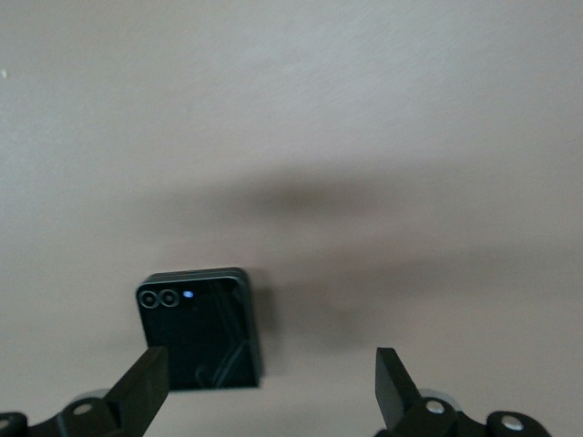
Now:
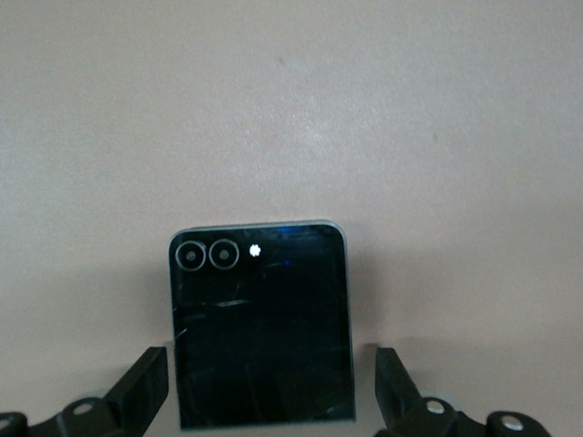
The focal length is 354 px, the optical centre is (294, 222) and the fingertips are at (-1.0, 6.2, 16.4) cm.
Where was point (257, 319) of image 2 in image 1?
[195, 334]
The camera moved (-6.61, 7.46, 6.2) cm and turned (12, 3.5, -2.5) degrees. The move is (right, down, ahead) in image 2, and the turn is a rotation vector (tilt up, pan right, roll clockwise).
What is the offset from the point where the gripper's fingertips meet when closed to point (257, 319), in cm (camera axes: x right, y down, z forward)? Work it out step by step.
Match in image 1: (195, 334)
Lens distortion: small
With the camera's turn undone = (195, 334) rotated by (-12, -3.5, 2.5) degrees = (153, 421)
Disparity in x = 153 - 257 = -104 px
Pixels from centre = 153 - 294 = -141 px
Depth = (focal length * move right - pixels from centre * move ahead) / disparity = (354 * (-6.61) - (-141) * 6.2) / (-104) = (-2339.94 - (-874.2)) / (-104) = -1465.74 / (-104) = 14.1 cm
Right of the camera = (x - centre x) * depth / focal length = (257 - 294) * 14.1 / 354 = -1.5 cm
Down from the camera = (y - centre y) * depth / focal length = (319 - 222) * 14.1 / 354 = 3.9 cm
Offset = (right, down, depth) - fingertips = (-1.5, 3.9, 14.1) - (-1.0, 6.2, 16.4) = (-0.5, -2.3, -2.3) cm
Is that point where the fingertips would close? no
